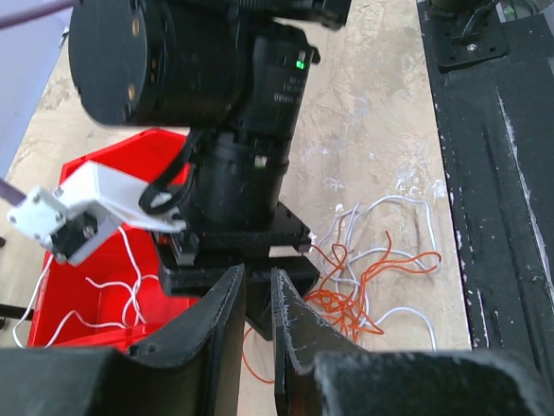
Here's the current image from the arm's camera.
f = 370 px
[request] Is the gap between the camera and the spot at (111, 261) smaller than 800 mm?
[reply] yes
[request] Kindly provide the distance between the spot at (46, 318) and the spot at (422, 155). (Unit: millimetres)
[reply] 424 mm
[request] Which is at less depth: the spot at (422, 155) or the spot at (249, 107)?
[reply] the spot at (249, 107)
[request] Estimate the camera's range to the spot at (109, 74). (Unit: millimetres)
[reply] 143 mm
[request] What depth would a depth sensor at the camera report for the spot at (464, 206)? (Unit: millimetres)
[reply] 347 mm
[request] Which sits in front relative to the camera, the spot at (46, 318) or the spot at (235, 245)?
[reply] the spot at (235, 245)
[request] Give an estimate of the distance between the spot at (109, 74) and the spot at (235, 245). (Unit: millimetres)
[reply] 110 mm
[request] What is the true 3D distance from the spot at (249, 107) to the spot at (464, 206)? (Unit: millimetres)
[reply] 251 mm
